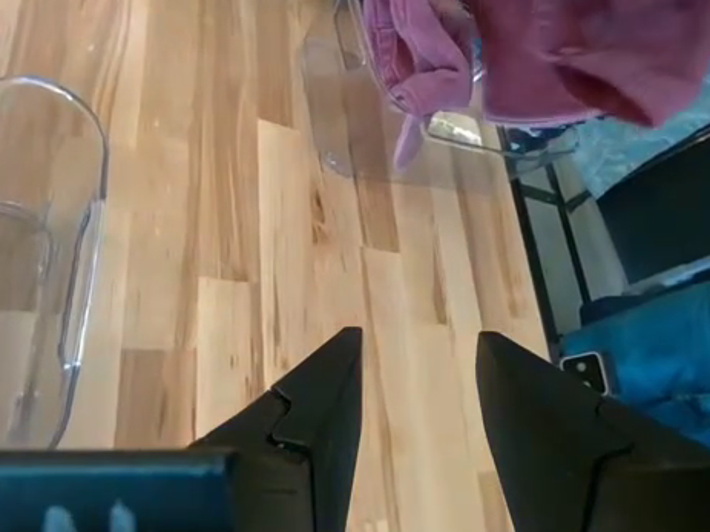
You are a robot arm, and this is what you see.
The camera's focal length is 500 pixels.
How far apart are the surface at [49, 284] and the surface at [137, 399] in real space, point to point? Answer: approximately 0.083m
Determine the distance from the surface at [62, 163] to the surface at [597, 256]. Answer: approximately 2.514m
Based on this photo, what's the distance between the surface at [477, 279] and the surface at [562, 311]? Answer: approximately 1.819m
